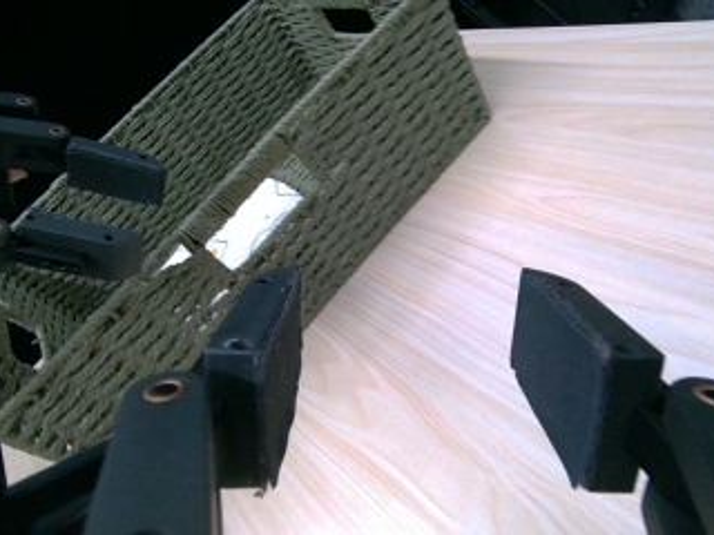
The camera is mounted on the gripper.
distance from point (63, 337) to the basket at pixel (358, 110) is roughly 32.4 centimeters
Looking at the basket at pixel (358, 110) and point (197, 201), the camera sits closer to the basket at pixel (358, 110).
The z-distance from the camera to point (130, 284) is 26.8 centimeters.
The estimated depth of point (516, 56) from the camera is 42.4 centimeters.
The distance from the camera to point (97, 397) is 28.1 centimeters.
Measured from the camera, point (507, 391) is 25.4 centimeters away.
